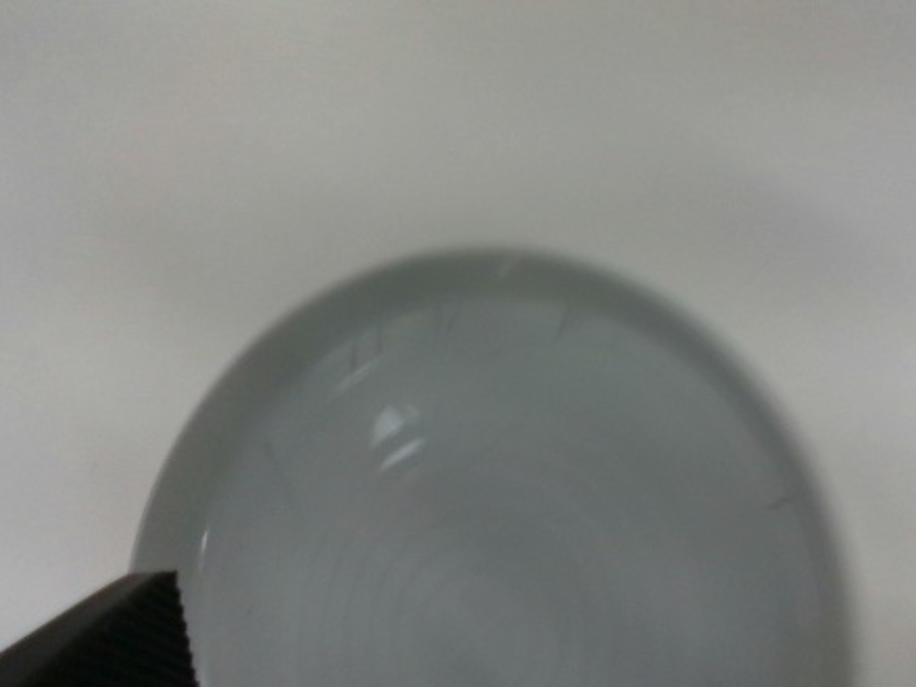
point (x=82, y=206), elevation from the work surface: 0 mm
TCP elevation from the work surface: 112 mm
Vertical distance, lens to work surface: 232 mm
